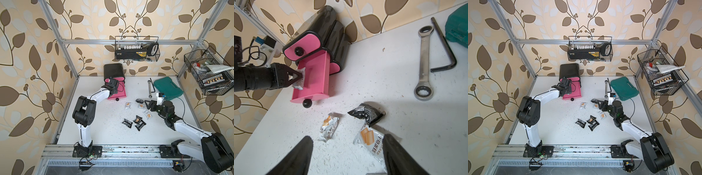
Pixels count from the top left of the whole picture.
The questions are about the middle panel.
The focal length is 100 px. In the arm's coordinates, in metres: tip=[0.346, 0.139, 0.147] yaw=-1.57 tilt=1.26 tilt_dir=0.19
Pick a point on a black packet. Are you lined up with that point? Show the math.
Black packet: at (366, 115)
Where the gripper would land if it went straight down: (382, 161)
Gap right in the image ≈ -0.015 m
Gap up in the image ≈ 0.083 m
Image right, in the arm's axes = (cos(yaw), sin(yaw)) = (cos(-1.57), sin(-1.57)) = (0.001, -1.000)
Image up, in the arm's axes = (-sin(yaw), cos(yaw)) = (1.000, 0.001)
Move = gap right · image right + gap up · image up = -0.015 · (0.001, -1.000) + 0.083 · (1.000, 0.001) = (0.083, 0.015) m
Goal = tip + move = (0.346, 0.139) + (0.083, 0.015) = (0.429, 0.154) m
Length of the move = √(0.083² + 0.015²) = 0.084 m
Lined up (within 0.02 m)? 0.084 ≥ 0.02, so no
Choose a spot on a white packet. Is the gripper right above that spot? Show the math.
White packet: at (370, 141)
Where the gripper would land if it went straight down: (382, 161)
Gap right in the image ≈ -0.018 m
Gap up in the image ≈ 0.033 m
Image right, in the arm's axes = (cos(yaw), sin(yaw)) = (cos(-1.57), sin(-1.57)) = (0.001, -1.000)
Image up, in the arm's axes = (-sin(yaw), cos(yaw)) = (1.000, 0.001)
Move = gap right · image right + gap up · image up = -0.018 · (0.001, -1.000) + 0.033 · (1.000, 0.001) = (0.033, 0.018) m
Goal = tip + move = (0.346, 0.139) + (0.033, 0.018) = (0.379, 0.157) m
Length of the move = √(0.033² + 0.018²) = 0.038 m
Lined up (within 0.02 m)? 0.038 ≥ 0.02, so no
